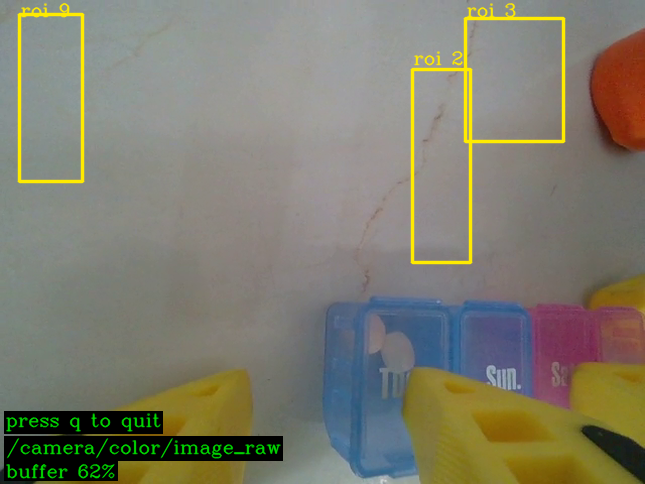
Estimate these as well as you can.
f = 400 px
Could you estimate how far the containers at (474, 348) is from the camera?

0.101m

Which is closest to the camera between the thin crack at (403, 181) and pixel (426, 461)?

pixel (426, 461)

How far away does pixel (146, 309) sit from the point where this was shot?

0.091m

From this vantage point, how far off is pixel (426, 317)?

0.097m

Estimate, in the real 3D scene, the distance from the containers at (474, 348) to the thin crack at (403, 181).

0.054m

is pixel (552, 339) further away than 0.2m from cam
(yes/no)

no

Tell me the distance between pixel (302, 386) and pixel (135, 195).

0.063m

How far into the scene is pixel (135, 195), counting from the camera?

0.092m

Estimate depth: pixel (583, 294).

0.157m

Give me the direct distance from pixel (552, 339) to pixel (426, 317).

0.045m

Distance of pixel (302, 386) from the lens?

0.104m

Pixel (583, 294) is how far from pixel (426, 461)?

0.117m

